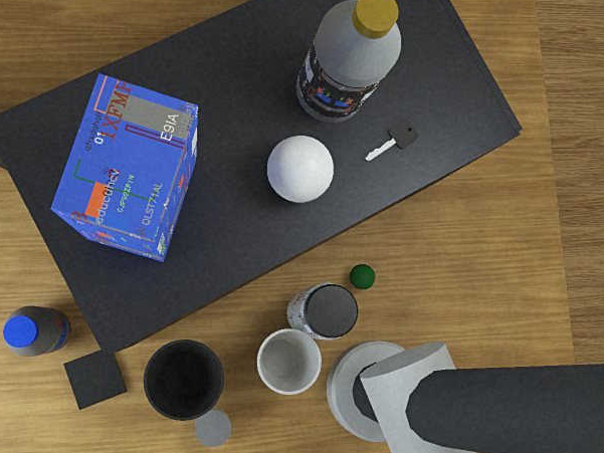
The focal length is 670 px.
please estimate depth for the jar at <323, 311>
(in cm) A rough figure will do.

68 cm

What is the distance between the camera and the bottle at <349, 56> in cm? A rough figure will do.

49 cm

Please tell me the depth of the spot at pixel <307, 179> as seen from the camera. (in cm) A rough figure will do.

54 cm

Distance from camera: which is greater, the ball at <299, 169> or the spot at pixel <226, 296>?

the spot at pixel <226, 296>

